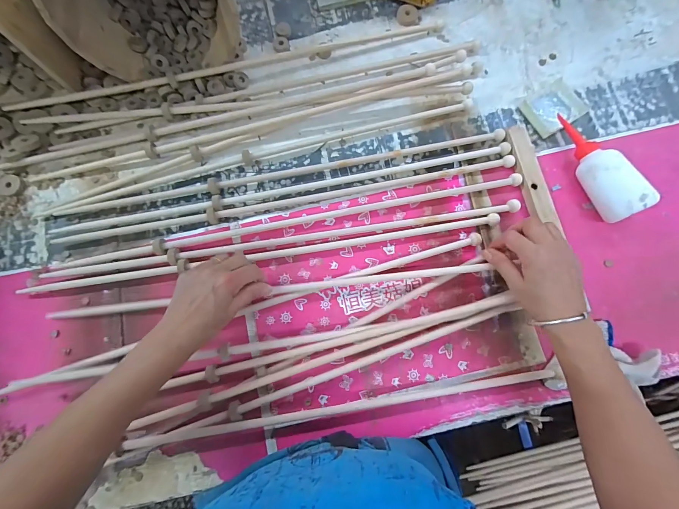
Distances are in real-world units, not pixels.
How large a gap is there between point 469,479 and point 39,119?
1.001 m

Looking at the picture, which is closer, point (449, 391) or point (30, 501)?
point (30, 501)

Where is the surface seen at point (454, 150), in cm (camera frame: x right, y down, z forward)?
(18.3, -16.5, 48.4)

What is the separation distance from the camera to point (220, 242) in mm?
456

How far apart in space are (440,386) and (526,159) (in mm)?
360

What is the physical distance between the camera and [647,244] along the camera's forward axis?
451 mm

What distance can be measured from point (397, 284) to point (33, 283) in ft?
1.776

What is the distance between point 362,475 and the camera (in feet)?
0.854

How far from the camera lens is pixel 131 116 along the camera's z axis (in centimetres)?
48.9

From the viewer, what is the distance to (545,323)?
35.3 cm

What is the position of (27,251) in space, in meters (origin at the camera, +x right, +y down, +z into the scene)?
(-0.475, -0.004, 0.462)

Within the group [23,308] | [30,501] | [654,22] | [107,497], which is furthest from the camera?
[654,22]

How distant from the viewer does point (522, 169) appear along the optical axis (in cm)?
46.1

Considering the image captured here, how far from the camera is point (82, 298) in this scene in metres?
0.447

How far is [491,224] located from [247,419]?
1.436ft

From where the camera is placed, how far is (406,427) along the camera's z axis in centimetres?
41.4

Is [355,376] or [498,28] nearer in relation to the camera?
[355,376]

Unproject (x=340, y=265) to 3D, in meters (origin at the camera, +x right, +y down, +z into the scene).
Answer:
(0.001, 0.017, 0.456)

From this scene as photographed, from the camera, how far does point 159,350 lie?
0.326m

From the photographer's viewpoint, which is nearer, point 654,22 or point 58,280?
point 58,280

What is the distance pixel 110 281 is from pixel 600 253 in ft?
2.372

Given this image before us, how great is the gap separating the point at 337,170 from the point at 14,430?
0.586m

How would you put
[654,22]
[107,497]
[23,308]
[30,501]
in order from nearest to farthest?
[30,501], [107,497], [23,308], [654,22]
